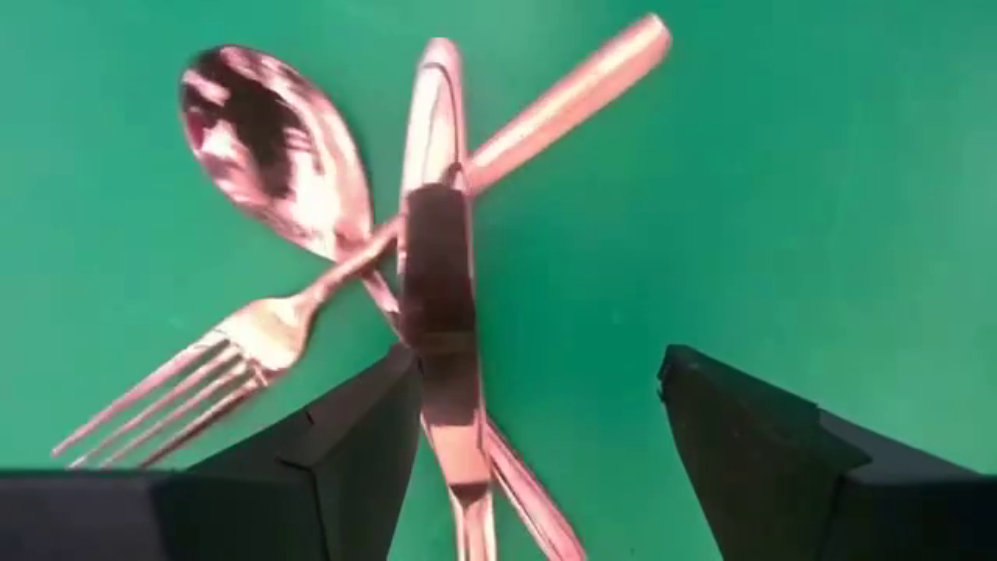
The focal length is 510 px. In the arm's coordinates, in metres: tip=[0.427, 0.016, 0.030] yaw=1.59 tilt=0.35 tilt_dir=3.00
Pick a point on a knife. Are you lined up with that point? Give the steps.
Knife: pixel (444, 281)
Where the gripper would land: (534, 355)
Error right in the picture ≈ -0.024 m
Error up in the picture ≈ 0.019 m
Picture right, in the arm's axes = (cos(yaw), sin(yaw)) = (cos(1.59), sin(1.59)) = (-0.019, 1.000)
Picture up, in the arm's axes = (-sin(yaw), cos(yaw)) = (-1.000, -0.019)
Move = error right · picture right + error up · picture up = -0.024 · (-0.019, 1.000) + 0.019 · (-1.000, -0.019) = (-0.019, -0.024) m
Goal = tip + move = (0.427, 0.016) + (-0.019, -0.024) = (0.408, -0.008) m
Distance to move = √((-0.019)² + (-0.024)²) = 0.031 m
Lined up (within 0.02 m)? 0.031 ≥ 0.02, so no
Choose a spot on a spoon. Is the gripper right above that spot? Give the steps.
Spoon: pixel (274, 148)
Where the gripper would land: (534, 355)
Error right in the picture ≈ -0.066 m
Error up in the picture ≈ 0.053 m
Picture right, in the arm's axes = (cos(yaw), sin(yaw)) = (cos(1.59), sin(1.59)) = (-0.019, 1.000)
Picture up, in the arm's axes = (-sin(yaw), cos(yaw)) = (-1.000, -0.019)
Move = error right · picture right + error up · picture up = -0.066 · (-0.019, 1.000) + 0.053 · (-1.000, -0.019) = (-0.052, -0.067) m
Goal = tip + move = (0.427, 0.016) + (-0.052, -0.067) = (0.375, -0.051) m
Distance to move = √((-0.052)² + (-0.067)²) = 0.085 m
Lined up (within 0.02 m)? 0.085 ≥ 0.02, so no
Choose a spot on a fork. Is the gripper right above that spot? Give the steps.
Fork: pixel (234, 351)
Where the gripper would land: (534, 355)
Error right in the picture ≈ -0.080 m
Error up in the picture ≈ 0.002 m
Picture right, in the arm's axes = (cos(yaw), sin(yaw)) = (cos(1.59), sin(1.59)) = (-0.019, 1.000)
Picture up, in the arm's axes = (-sin(yaw), cos(yaw)) = (-1.000, -0.019)
Move = error right · picture right + error up · picture up = -0.080 · (-0.019, 1.000) + 0.002 · (-1.000, -0.019) = (0.000, -0.080) m
Goal = tip + move = (0.427, 0.016) + (0.000, -0.080) = (0.427, -0.064) m
Distance to move = √(0.000² + (-0.080)²) = 0.080 m
Lined up (within 0.02 m)? 0.080 ≥ 0.02, so no
